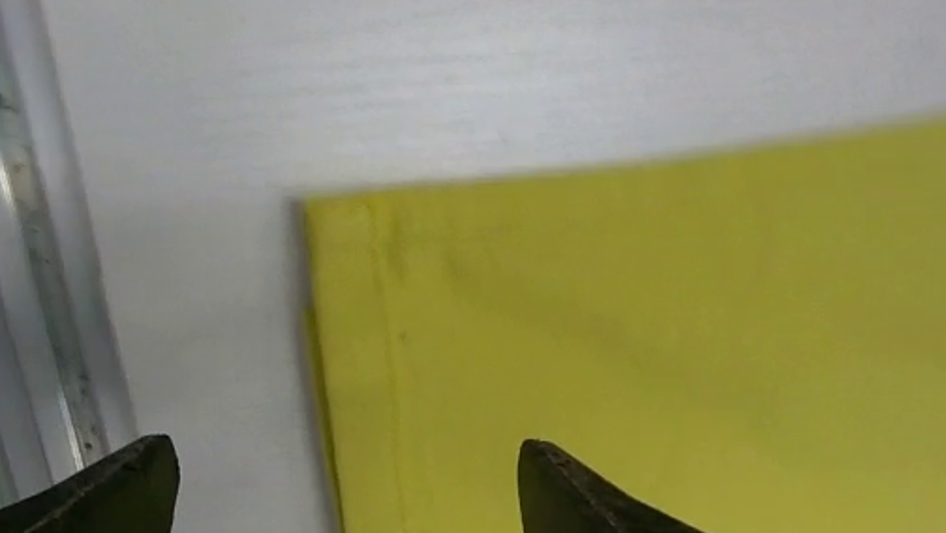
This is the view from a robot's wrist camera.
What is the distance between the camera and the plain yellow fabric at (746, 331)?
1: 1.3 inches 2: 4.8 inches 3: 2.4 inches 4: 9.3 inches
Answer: 4
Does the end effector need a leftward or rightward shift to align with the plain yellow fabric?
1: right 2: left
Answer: 1
